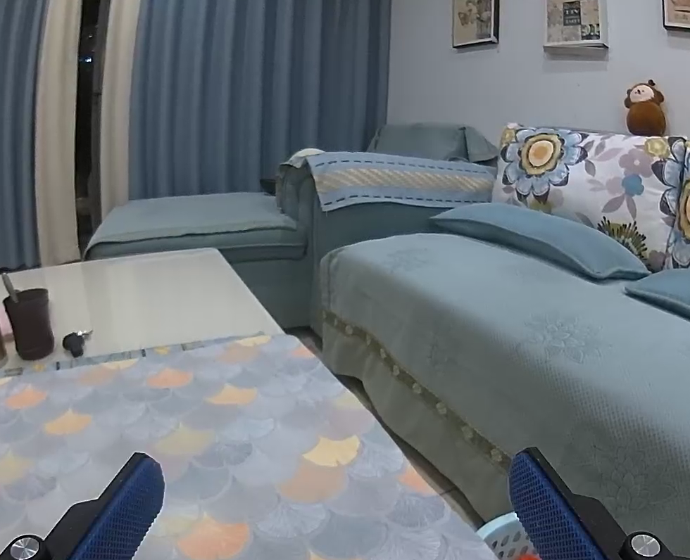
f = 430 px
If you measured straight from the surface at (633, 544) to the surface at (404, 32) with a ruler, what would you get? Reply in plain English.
A string stretched from the surface at (633, 544) to the surface at (404, 32) would measure 277.1 centimeters.
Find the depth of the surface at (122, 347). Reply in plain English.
The distance between the lens and the surface at (122, 347) is 56.8 centimeters.
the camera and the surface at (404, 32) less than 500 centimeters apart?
yes
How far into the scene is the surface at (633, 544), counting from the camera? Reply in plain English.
The surface at (633, 544) sits 5.8 centimeters from the camera.
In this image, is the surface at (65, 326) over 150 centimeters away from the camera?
no
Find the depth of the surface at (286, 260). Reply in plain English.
In this image, the depth of the surface at (286, 260) is roughly 142.6 centimeters.
